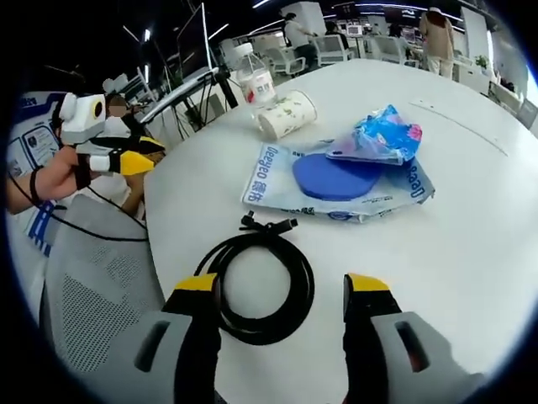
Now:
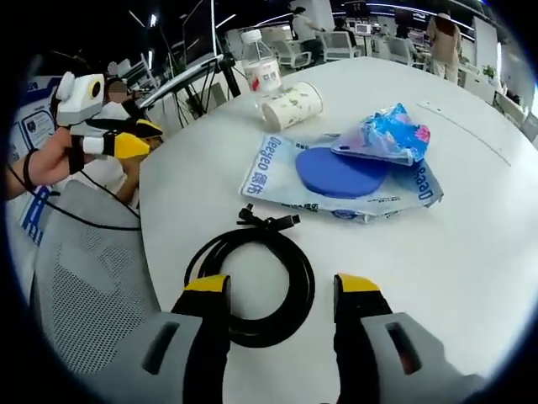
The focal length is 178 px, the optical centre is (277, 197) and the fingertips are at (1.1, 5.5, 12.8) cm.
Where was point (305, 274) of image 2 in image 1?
[305, 275]
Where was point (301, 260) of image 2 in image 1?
[301, 261]
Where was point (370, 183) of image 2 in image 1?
[364, 184]
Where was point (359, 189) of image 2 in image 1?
[353, 191]
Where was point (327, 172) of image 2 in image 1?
[323, 177]
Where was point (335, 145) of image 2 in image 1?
[329, 150]
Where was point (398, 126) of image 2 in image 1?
[389, 127]
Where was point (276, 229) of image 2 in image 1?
[276, 233]
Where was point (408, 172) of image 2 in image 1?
[401, 172]
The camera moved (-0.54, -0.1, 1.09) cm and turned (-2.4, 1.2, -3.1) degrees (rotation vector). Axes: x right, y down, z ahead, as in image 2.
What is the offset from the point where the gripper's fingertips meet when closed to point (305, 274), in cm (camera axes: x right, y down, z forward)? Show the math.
Same point in image 1: (305, 275)
Lens distortion: small
With the camera's turn undone = (305, 275) rotated by (2.4, -1.2, 3.1) degrees = (297, 267)
Disparity in x = 297 - 305 = -8 px, too small to triangulate
Estimated depth ~ 12.8 cm
Right of the camera ~ 2.2 cm
Down from the camera ~ 6.0 cm
Offset = (right, down, depth) - fingertips = (2.2, 6.0, 12.8) - (1.1, 5.5, 12.8) = (1.1, 0.5, 0.0) cm
Between the fingers? yes
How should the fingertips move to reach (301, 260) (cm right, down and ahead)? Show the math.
Same point in image 1: (301, 261)
Lens distortion: small
With the camera's turn undone = (301, 261) rotated by (2.4, -1.2, 3.1) degrees = (294, 254)
Disparity in x = 294 - 301 = -7 px, too small to triangulate
Estimated depth ~ 13.5 cm
Right of the camera ~ 1.9 cm
Down from the camera ~ 5.1 cm
Offset = (right, down, depth) - fingertips = (1.9, 5.1, 13.5) - (1.1, 5.5, 12.8) = (0.8, -0.4, 0.7) cm
Between the fingers? maybe
